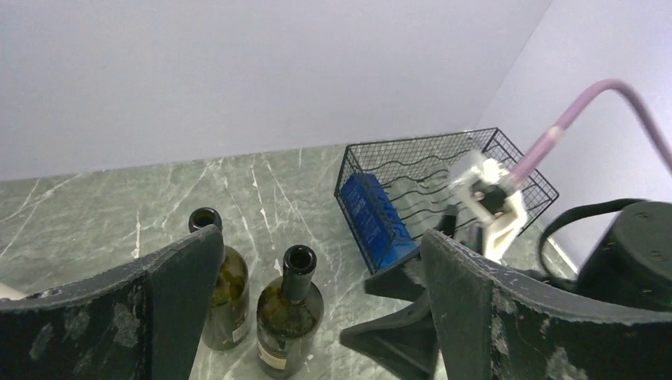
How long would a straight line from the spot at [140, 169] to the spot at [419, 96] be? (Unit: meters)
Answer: about 0.64 m
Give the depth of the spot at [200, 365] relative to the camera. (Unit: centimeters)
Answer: about 49 cm
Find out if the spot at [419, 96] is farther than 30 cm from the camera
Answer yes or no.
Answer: yes
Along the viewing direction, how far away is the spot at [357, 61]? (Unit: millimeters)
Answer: about 694 mm
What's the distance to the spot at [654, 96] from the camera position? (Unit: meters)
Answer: about 0.60 m
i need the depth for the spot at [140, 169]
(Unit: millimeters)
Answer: about 689 mm
